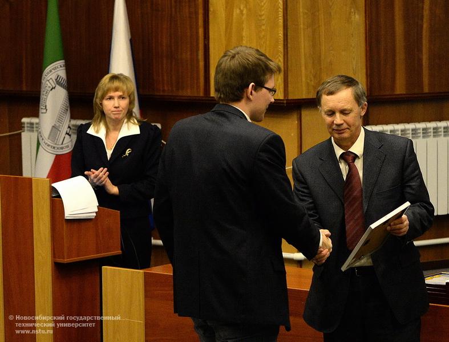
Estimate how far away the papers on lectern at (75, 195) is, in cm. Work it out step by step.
Edge pixels: (72, 177), (88, 218)
Actual size ~ 23.0 cm
Size in the image = sqrt((88 - 72)**2 + (218 - 177)**2) = 44 px
Focal length ~ 1410 px
Distance from the camera = focal length * actual size / size in the image = 1410 * 23.0 / 44 = 737.0 cm
